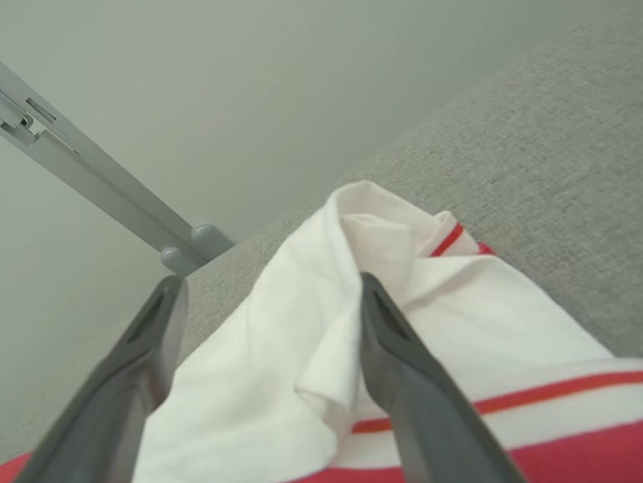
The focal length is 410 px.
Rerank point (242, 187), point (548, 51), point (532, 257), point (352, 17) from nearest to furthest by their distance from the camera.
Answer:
point (532, 257) → point (548, 51) → point (352, 17) → point (242, 187)

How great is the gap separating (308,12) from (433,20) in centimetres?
14.1

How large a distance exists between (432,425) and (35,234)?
2.128 feet

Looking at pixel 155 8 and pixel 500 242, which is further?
pixel 155 8

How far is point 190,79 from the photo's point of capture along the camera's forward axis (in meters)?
0.461

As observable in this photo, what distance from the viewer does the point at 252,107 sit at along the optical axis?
0.500 metres

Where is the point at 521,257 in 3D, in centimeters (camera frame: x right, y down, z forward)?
(7.6, 0.6, 17.3)

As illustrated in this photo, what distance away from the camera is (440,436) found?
69 millimetres

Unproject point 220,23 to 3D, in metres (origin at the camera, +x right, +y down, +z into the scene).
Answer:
(-0.107, -0.233, 0.431)

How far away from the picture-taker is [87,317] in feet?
2.226

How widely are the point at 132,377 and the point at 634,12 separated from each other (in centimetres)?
31.0

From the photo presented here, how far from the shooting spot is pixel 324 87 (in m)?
0.504

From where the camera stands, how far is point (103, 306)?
669 millimetres

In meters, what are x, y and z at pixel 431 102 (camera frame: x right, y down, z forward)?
(0.134, -0.173, 0.548)

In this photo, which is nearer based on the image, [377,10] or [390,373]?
[390,373]

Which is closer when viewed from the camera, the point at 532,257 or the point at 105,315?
the point at 532,257

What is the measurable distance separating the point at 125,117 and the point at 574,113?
1.468 ft

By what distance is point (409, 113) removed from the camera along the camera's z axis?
0.552 meters

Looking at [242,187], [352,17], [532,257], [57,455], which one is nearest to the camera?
[57,455]

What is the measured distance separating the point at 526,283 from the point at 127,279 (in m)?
0.620

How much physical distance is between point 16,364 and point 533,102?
92.3 centimetres

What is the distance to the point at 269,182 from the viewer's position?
22.70 inches

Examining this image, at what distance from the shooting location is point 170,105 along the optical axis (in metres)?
0.475
